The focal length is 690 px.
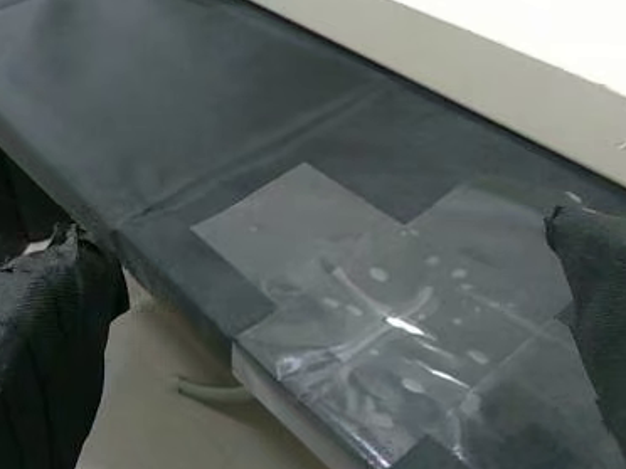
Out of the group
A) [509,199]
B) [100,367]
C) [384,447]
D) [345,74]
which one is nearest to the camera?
[100,367]

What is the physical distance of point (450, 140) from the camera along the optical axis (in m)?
0.293

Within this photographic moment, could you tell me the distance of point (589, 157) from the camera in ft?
0.887

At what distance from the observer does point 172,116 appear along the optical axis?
0.307 m

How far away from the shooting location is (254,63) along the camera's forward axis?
0.343 metres

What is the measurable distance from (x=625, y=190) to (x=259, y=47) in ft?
0.626

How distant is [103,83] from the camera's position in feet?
1.079

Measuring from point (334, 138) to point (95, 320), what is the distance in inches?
8.25

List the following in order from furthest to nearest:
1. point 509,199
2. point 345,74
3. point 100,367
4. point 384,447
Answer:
point 345,74
point 509,199
point 384,447
point 100,367

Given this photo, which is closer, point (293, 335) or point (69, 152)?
point (293, 335)

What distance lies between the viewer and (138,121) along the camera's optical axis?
305 millimetres

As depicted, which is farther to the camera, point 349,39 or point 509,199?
point 349,39

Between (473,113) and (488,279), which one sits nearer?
(488,279)

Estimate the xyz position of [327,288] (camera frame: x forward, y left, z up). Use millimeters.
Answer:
(235, -5, -18)

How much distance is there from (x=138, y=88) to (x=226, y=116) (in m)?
0.052

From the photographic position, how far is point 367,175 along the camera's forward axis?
0.277m

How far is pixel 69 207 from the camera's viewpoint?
296 mm

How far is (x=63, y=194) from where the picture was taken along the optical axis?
29.5 cm

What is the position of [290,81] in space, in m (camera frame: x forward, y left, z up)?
(0.328, 0.011, 0.074)

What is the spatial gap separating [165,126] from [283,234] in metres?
0.088

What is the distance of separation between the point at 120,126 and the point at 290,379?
0.501ft

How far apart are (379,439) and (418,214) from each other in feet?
0.305

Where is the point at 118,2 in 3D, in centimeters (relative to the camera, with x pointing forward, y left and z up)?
(39.6, 11.6, 13.8)
